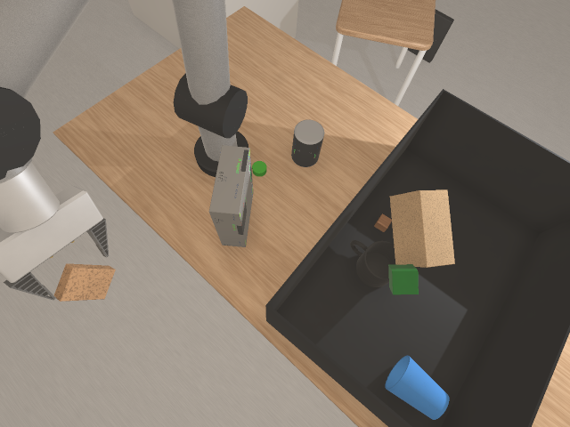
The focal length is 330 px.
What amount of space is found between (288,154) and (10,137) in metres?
0.621

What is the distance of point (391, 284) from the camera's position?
2.078ft

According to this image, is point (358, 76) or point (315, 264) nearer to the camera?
point (315, 264)

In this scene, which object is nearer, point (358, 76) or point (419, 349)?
point (419, 349)

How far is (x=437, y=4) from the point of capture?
231.2cm

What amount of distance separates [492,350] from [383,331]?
0.703ft

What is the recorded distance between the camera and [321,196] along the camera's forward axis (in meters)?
0.855

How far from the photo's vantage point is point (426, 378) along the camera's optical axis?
0.628 m

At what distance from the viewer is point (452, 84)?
6.575ft

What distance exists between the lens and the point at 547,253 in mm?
741

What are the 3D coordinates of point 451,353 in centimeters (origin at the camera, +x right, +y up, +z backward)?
(35.6, -30.0, -71.1)

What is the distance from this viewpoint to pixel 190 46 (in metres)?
0.557

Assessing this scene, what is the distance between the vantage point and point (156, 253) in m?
1.495

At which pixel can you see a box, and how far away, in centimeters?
(232, 196), 62.6 centimeters

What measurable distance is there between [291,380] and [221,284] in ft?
2.527

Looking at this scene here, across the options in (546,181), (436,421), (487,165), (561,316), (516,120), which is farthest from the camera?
(516,120)

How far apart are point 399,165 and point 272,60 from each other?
1.684ft

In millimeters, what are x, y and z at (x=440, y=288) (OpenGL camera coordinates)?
(359, -174, -768)

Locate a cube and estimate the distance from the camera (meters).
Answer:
[403, 279], 0.615 meters
